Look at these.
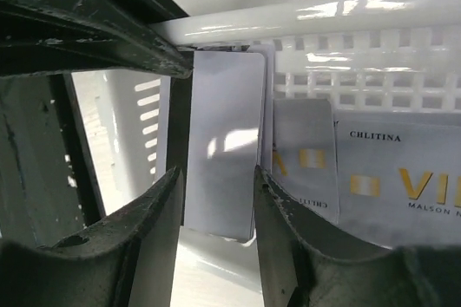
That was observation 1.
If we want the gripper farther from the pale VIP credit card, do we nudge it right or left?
Left.

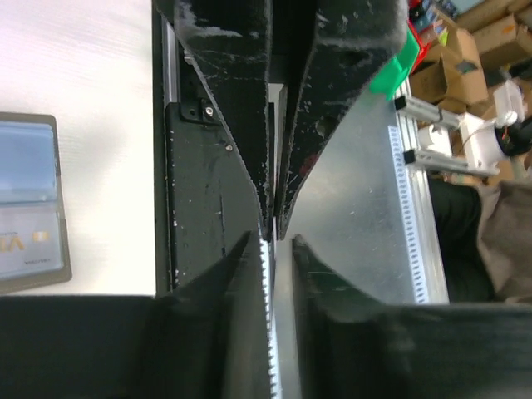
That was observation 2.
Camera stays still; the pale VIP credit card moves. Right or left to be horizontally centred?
Right.

